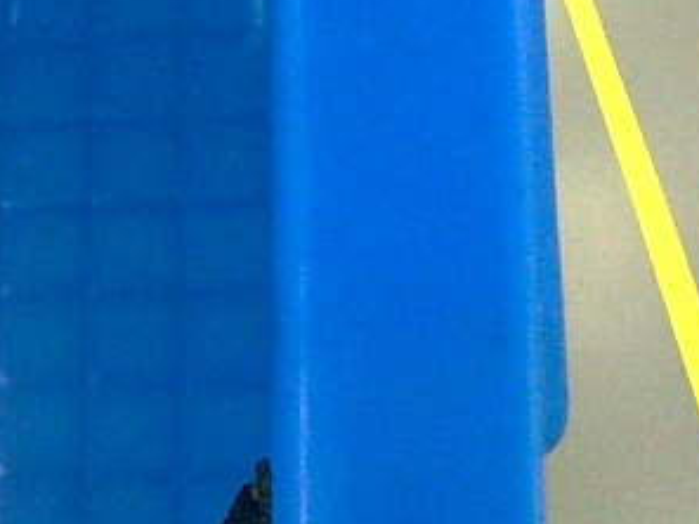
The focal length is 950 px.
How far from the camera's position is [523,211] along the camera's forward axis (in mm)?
66

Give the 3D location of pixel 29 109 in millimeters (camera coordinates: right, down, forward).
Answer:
(-76, -36, 219)

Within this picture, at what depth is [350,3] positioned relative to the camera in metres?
0.067

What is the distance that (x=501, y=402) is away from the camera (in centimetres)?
6.3

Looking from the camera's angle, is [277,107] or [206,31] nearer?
[277,107]

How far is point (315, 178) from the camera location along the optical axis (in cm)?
6.5

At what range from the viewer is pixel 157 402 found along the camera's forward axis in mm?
210

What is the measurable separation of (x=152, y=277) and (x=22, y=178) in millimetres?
40

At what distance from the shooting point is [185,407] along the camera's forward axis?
21.0 centimetres

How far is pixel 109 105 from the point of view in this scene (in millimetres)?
220

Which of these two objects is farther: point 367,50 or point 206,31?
point 206,31

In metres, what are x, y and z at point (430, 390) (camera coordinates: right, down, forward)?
(0.005, 0.008, 0.063)

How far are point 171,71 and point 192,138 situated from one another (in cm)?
1.7

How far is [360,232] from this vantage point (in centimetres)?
6.5

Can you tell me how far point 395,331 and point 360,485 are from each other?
0.010m

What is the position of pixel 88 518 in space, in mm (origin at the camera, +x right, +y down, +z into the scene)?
(-58, 57, 203)

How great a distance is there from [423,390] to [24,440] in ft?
0.543

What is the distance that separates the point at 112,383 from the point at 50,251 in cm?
3.4

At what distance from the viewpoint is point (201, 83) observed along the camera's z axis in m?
0.223
